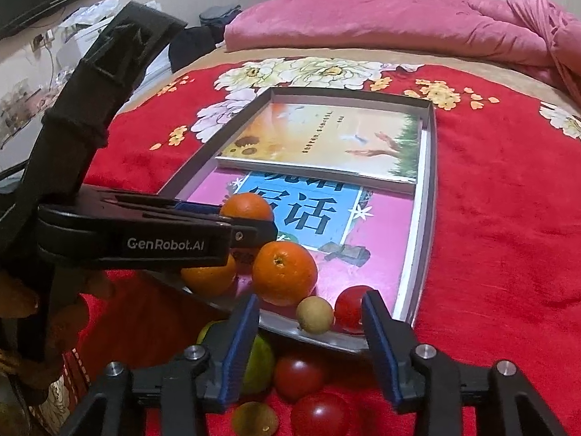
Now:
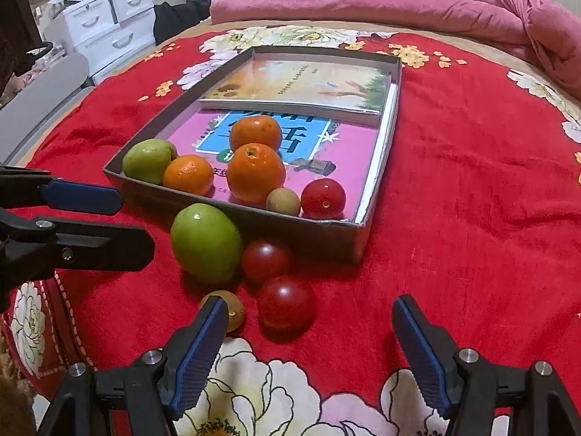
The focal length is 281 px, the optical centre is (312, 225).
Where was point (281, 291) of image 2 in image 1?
[316, 411]
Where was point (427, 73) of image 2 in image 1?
[459, 117]
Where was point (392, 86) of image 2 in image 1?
[424, 137]
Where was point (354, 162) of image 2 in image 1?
[390, 248]
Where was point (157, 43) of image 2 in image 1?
[172, 69]
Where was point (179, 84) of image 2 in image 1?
[194, 131]
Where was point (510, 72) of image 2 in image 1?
[542, 108]
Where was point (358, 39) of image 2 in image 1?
[383, 74]
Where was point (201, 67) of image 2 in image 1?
[216, 110]
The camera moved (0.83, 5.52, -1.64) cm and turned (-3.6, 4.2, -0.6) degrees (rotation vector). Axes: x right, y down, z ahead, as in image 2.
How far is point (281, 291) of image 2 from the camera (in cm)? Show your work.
In image 1: (316, 411)
Lens distortion: too large to triangulate
Estimated depth ~ 14.4 cm
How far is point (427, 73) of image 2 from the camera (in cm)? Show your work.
In image 1: (459, 117)
Lens distortion: too large to triangulate
Estimated depth ~ 32.2 cm
